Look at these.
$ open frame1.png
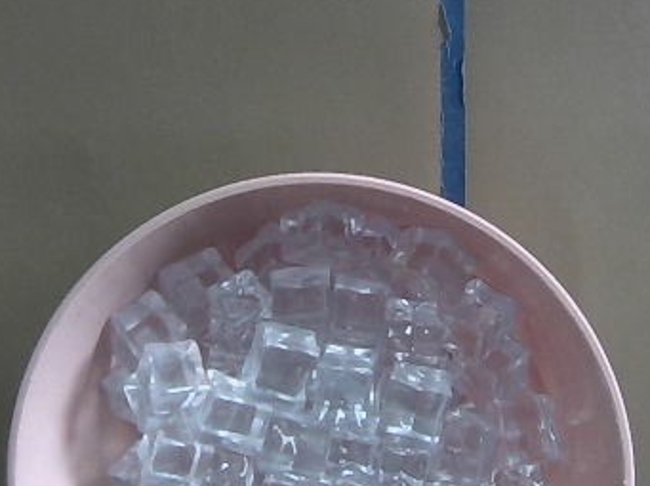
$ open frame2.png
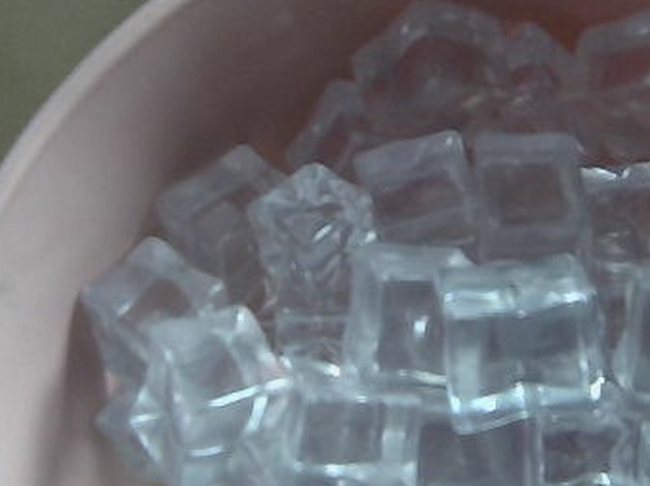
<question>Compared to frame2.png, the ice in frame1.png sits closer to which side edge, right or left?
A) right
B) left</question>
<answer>B) left</answer>
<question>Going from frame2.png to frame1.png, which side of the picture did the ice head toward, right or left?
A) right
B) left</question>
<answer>B) left</answer>
